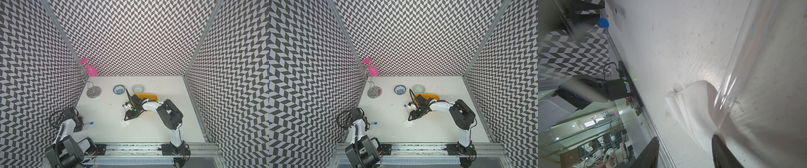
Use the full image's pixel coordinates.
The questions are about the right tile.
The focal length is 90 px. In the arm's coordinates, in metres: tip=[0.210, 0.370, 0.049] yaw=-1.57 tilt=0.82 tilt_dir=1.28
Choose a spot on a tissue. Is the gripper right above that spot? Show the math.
Tissue: at (692, 104)
Going straight down, the gripper lands at: (699, 125)
Error right in the picture ≈ -0.010 m
Error up in the picture ≈ 0.023 m
Picture right, in the arm's axes = (cos(yaw), sin(yaw)) = (cos(-1.57), sin(-1.57)) = (0.001, -1.000)
Picture up, in the arm's axes = (-sin(yaw), cos(yaw)) = (1.000, 0.001)
Move = error right × picture right + error up × picture up = -0.010 × (0.001, -1.000) + 0.023 × (1.000, 0.001) = (0.023, 0.010) m
New position = tip + move = (0.210, 0.370) + (0.023, 0.010) = (0.233, 0.380) m
Distance to move = √(0.023² + 0.010²) = 0.025 m
Lined up (within 0.02 m)? 0.025 ≥ 0.02, so no
